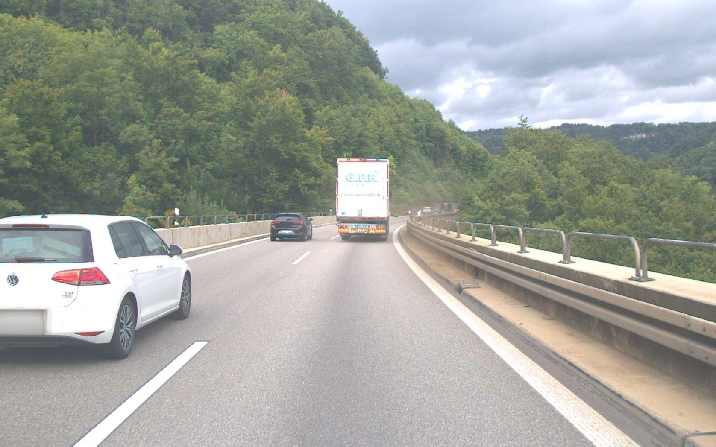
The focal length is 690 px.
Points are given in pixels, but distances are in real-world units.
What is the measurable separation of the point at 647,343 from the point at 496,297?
5011 mm

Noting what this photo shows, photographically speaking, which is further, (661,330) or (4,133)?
(4,133)

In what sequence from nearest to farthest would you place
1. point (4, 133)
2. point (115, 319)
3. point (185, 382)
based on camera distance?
point (185, 382)
point (115, 319)
point (4, 133)

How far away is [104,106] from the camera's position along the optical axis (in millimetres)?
60253

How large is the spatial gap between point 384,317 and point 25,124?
4630 cm

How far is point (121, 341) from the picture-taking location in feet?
22.8

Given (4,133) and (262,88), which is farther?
(262,88)

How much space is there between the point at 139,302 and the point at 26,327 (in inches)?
81.1

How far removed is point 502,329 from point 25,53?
62.8 meters

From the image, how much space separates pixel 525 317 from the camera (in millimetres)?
9385

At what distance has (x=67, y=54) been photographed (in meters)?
60.7

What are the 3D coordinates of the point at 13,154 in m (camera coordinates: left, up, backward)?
(22.22, 4.27, -44.15)

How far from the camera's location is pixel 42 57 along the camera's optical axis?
62530mm

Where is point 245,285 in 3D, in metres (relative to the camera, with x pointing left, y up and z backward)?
(2.35, -1.22, -14.33)

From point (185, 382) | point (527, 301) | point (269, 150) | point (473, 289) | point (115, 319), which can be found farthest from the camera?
point (269, 150)

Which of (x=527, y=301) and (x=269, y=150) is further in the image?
(x=269, y=150)

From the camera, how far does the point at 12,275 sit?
540 centimetres

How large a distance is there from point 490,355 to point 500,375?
878mm

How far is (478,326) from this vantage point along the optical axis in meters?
9.37

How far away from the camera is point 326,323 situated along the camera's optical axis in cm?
952

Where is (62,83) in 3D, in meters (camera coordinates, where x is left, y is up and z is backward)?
(26.08, 11.77, -60.29)

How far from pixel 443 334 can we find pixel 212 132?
58.2 m

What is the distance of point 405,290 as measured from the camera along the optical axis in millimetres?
13548
